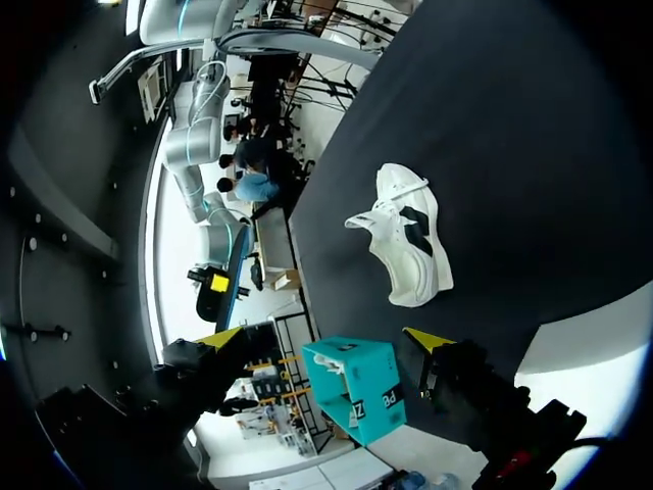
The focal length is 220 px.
Input: How far is the teal shoebox at column 362, row 393 located from the surface at column 383, row 233? Report lengths in millimeters. Roughly is fine. Just the number.
Output: 407
Input: 700 millimetres — is the surface at column 383, row 233 closer than that to the camera? True or false?
Output: true
Input: If I'm looking through this camera, how far away is the teal shoebox at column 362, row 393? Report lengths in millimeters. Roughly is fine. Just the number.
Output: 452
